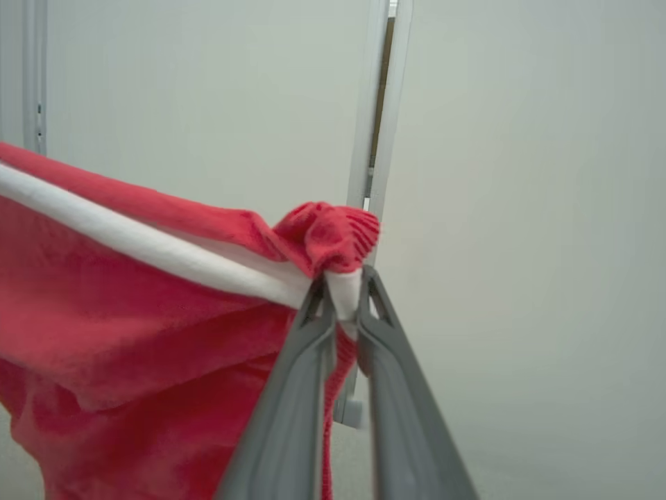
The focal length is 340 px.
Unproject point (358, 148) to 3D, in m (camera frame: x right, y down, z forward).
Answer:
(0.053, -0.210, 0.709)

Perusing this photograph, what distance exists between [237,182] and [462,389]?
0.673 meters

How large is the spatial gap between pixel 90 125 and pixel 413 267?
3.121 feet

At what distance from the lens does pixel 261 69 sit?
75.6cm

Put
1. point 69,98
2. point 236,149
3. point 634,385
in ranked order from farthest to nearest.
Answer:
point 69,98 > point 236,149 > point 634,385

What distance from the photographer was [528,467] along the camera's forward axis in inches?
26.46

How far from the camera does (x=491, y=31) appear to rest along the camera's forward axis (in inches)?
24.01

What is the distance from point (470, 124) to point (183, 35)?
70.0 centimetres

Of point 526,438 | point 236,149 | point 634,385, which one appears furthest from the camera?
point 236,149

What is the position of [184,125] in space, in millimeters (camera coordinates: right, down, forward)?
(-367, -308, 836)

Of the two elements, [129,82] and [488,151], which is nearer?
[488,151]

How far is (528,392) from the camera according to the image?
2.150 ft

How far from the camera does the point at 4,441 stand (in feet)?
1.252

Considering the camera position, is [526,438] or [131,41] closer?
[526,438]

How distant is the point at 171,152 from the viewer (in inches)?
33.74

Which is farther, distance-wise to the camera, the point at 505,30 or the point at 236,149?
the point at 236,149

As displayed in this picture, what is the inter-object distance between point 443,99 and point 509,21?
171 mm

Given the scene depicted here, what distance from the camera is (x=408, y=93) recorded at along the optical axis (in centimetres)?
66.6

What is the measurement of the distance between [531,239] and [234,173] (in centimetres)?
64.8

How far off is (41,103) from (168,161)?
1.472 feet

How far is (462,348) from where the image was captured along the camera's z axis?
684mm

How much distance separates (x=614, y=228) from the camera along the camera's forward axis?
583 mm

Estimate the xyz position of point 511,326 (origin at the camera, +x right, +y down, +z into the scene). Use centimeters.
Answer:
(34.4, 14.6, 65.0)
